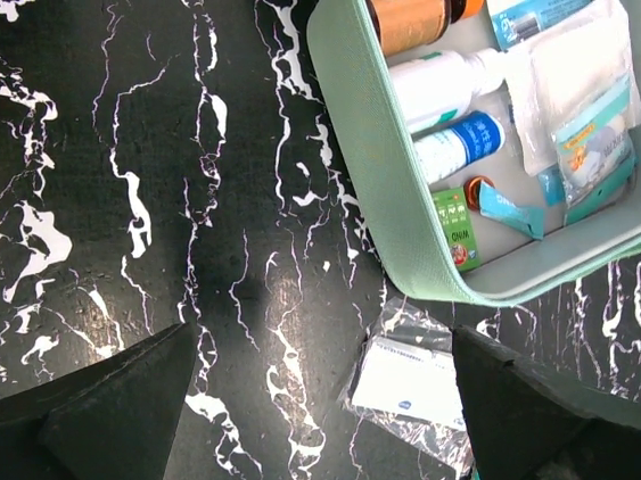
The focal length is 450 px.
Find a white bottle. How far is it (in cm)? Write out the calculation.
Position in the image: (436, 85)
Edge pixels: (442, 51), (464, 114)
Apparent span = sqrt((464 - 442)^2 + (114 - 51)^2) = 67 px
Real span: about 4.2 cm
Depth = focal length * real span / apparent span = 450 * 4.2 / 67 = 28.2 cm
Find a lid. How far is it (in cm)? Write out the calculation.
Position in the image: (487, 67)
Edge pixels: (484, 51), (493, 91)
Apparent span = sqrt((493 - 484)^2 + (91 - 51)^2) = 41 px
Real span: about 2.7 cm
Depth = focal length * real span / apparent span = 450 * 2.7 / 41 = 29.6 cm
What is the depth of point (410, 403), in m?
0.32
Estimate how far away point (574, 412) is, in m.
0.08
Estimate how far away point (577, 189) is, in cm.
33.5
